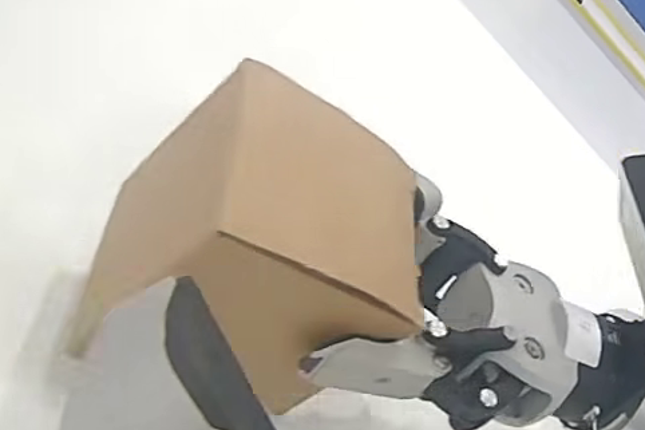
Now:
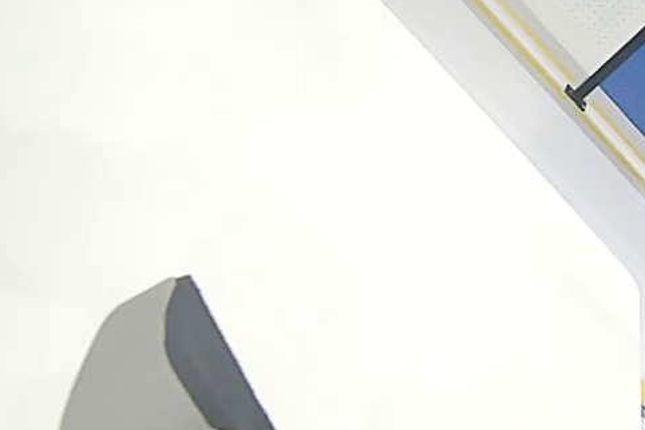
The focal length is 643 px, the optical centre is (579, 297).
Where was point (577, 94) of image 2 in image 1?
out of view
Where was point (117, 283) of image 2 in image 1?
[77, 255]
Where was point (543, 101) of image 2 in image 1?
out of view
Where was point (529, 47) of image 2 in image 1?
out of view
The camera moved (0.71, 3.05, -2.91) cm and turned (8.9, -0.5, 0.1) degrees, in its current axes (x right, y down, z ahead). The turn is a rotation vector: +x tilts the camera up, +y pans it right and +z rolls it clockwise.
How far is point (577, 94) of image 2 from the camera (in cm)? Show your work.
In image 1: out of view, so can't triangulate
Estimated depth ≈ 312.4 cm
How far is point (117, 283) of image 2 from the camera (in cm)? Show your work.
In image 1: (77, 255)
Lens distortion: too large to triangulate
Estimated depth ≈ 29.3 cm
